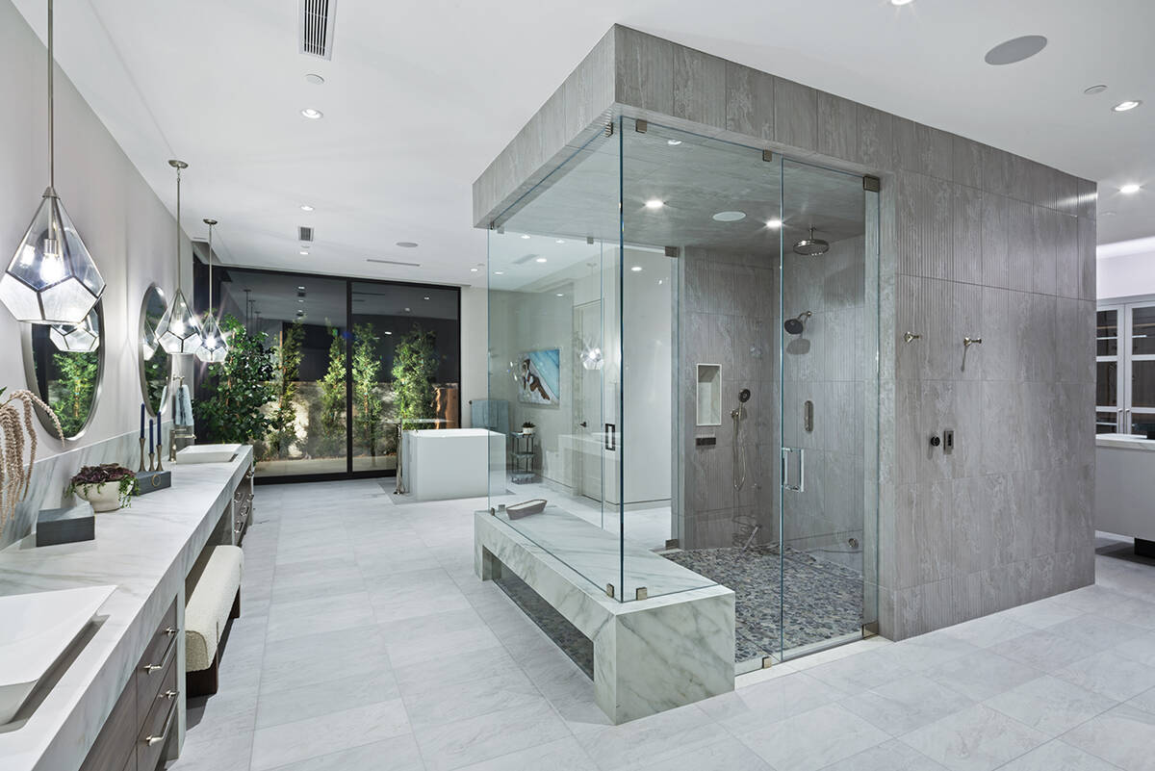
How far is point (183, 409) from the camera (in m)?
4.86
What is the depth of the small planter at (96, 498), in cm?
263.9
